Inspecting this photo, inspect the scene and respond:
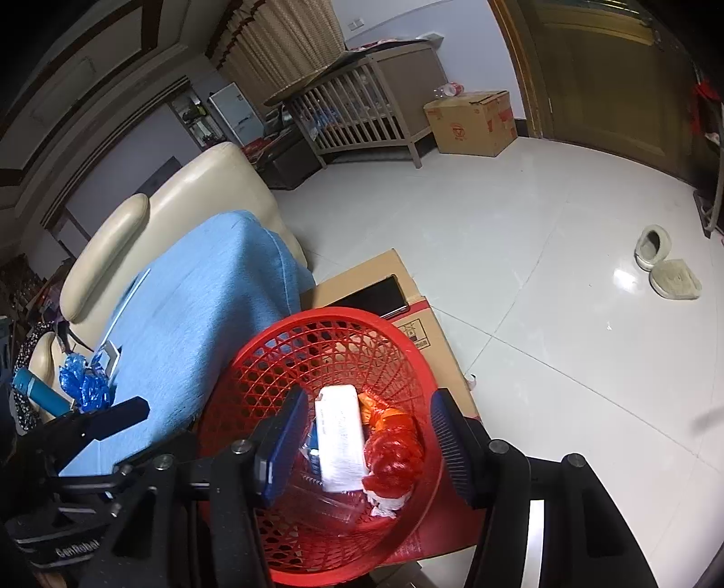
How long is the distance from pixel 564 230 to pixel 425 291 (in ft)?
2.117

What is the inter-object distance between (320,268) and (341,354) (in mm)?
1142

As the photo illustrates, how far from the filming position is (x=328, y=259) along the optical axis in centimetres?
139.6

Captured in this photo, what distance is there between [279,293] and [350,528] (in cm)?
31.6

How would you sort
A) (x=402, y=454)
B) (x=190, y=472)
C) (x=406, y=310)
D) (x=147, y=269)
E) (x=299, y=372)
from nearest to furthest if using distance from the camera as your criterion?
(x=190, y=472), (x=402, y=454), (x=299, y=372), (x=406, y=310), (x=147, y=269)

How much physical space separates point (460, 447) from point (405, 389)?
0.181 m

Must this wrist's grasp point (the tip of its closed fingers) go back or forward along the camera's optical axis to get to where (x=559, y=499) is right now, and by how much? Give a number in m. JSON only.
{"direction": "back", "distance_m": 0.076}

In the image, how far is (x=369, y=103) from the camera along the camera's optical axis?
141.3 centimetres

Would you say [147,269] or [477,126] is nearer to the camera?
[147,269]

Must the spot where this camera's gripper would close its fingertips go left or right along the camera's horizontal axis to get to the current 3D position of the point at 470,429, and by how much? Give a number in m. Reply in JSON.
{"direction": "right", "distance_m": 0.035}

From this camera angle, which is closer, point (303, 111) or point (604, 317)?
point (604, 317)

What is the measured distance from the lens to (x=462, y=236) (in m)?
1.085

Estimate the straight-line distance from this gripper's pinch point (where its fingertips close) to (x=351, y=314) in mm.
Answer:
124

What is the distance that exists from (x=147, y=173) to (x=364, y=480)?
198.38 inches

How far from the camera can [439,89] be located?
1389 mm

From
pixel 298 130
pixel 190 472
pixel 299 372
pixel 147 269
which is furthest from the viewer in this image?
pixel 298 130

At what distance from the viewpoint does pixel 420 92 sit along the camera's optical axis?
53.23 inches

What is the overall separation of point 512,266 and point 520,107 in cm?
141.0

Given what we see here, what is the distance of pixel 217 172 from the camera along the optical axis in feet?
2.418

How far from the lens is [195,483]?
0.201ft

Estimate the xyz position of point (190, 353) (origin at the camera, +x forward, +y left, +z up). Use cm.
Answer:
(23.8, 17.6, -3.5)

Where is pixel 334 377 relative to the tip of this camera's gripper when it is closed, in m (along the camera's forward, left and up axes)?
(0.190, 0.037, -0.033)

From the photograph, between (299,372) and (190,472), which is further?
(299,372)

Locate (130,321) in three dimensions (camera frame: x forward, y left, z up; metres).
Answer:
(0.470, 0.539, -0.007)

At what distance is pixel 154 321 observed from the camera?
35.6 cm

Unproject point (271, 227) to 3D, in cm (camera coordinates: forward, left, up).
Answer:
(101.7, 37.1, 35.7)

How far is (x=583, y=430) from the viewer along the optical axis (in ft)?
1.619
